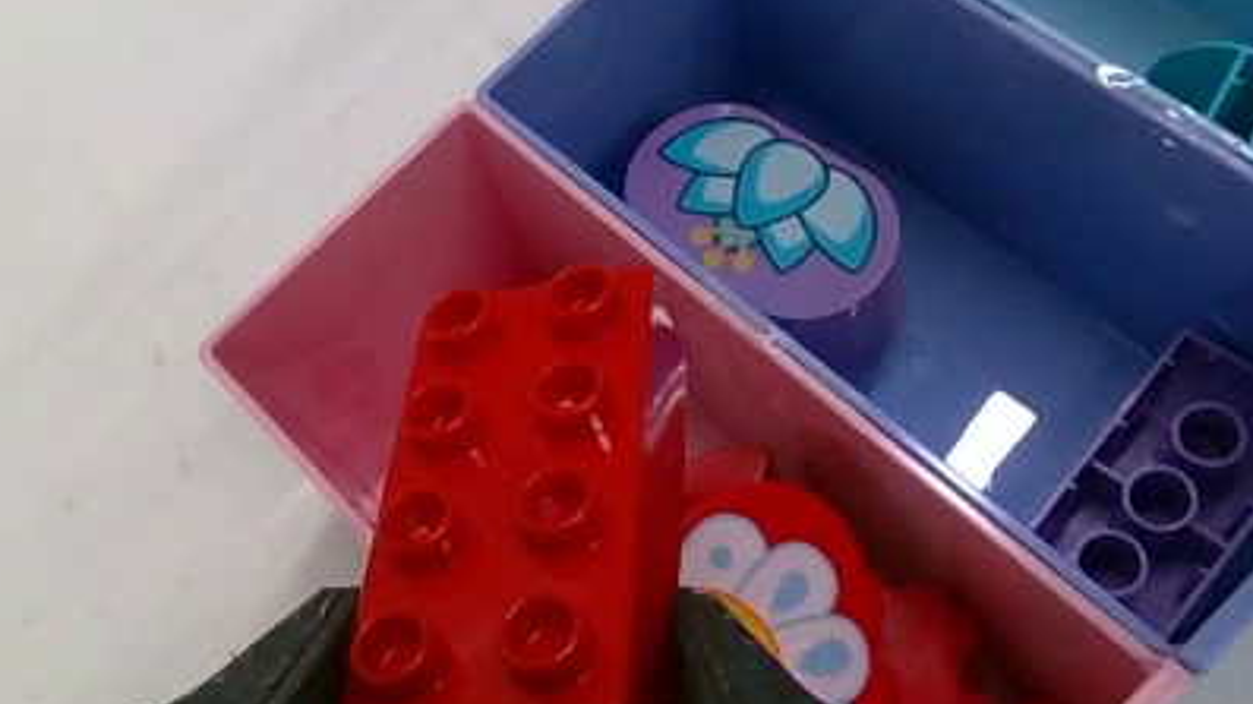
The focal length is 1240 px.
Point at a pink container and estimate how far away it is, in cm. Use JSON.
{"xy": [471, 213], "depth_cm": 26.2}
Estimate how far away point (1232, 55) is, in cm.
23.6
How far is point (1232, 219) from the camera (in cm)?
21.1
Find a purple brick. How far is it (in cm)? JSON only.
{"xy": [1207, 443], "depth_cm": 23.6}
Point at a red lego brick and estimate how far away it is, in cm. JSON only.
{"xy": [512, 610], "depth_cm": 12.3}
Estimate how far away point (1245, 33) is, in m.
0.278
